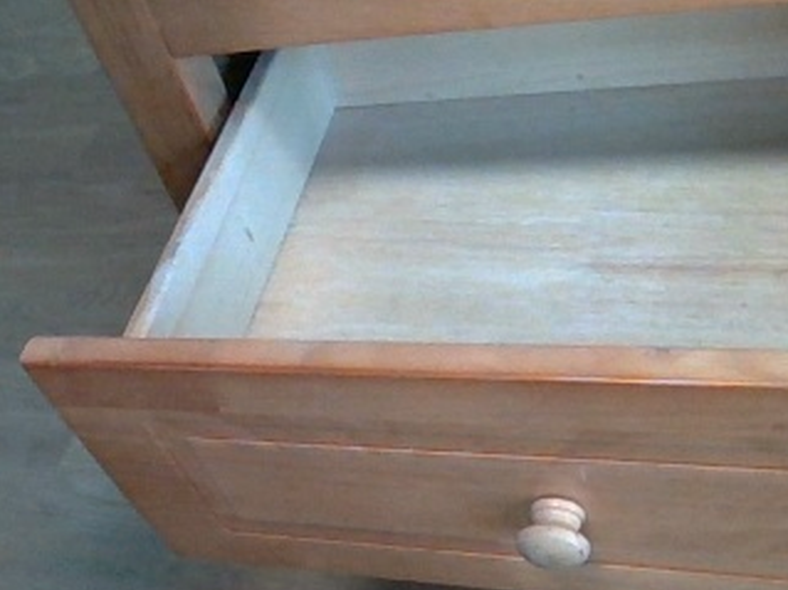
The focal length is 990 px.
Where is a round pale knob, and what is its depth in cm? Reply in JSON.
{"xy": [554, 544], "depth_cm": 32.3}
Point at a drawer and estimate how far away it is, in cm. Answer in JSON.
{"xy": [712, 309], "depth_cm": 41.7}
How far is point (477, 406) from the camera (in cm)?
30.1
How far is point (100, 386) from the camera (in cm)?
34.5
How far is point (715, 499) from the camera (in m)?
0.31
